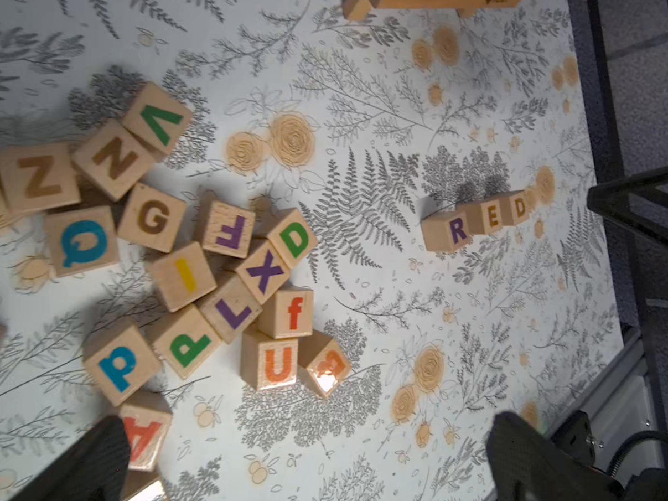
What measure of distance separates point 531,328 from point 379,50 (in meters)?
0.351

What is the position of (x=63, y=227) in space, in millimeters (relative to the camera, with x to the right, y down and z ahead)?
(-137, -11, 177)

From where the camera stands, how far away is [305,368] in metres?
0.263

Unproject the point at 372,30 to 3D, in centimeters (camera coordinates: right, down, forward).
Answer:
(3.4, -18.8, 32.8)

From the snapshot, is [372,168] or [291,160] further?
[372,168]

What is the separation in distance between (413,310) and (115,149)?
279 millimetres

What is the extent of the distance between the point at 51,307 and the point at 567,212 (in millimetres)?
580

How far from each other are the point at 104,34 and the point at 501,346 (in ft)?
1.497

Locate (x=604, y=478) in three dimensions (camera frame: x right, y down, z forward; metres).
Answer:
(0.288, 0.227, 0.449)

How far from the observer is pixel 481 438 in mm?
422

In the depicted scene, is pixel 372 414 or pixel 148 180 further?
pixel 372 414

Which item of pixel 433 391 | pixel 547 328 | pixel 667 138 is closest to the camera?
pixel 433 391

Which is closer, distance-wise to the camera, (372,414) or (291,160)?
(291,160)

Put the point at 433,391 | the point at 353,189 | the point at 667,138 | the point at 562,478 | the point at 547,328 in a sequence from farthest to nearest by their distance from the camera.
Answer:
the point at 667,138
the point at 547,328
the point at 433,391
the point at 353,189
the point at 562,478

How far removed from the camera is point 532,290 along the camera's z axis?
47.9 cm

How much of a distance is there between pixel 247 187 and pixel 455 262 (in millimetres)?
234

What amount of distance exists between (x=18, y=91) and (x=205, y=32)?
11.8 centimetres

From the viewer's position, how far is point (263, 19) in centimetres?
26.6

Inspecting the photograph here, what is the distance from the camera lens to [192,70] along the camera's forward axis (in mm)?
238

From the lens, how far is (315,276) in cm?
29.9

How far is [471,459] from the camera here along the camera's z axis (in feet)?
1.354

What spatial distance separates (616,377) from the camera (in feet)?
1.990

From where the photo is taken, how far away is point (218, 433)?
0.258 m
